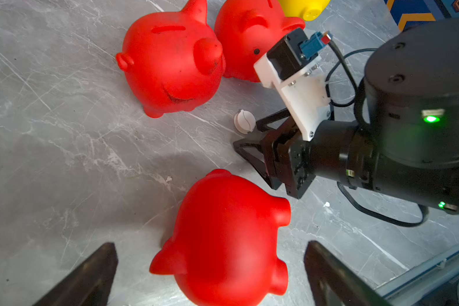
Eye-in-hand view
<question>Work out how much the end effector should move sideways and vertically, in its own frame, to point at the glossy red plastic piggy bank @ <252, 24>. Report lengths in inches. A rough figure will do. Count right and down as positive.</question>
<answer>[+2, -4]</answer>
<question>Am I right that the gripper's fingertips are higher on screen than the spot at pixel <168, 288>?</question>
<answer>yes</answer>
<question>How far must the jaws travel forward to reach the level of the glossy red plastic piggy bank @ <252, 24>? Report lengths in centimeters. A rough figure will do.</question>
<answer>21</answer>
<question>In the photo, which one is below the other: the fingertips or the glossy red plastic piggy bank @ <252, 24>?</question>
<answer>the fingertips</answer>
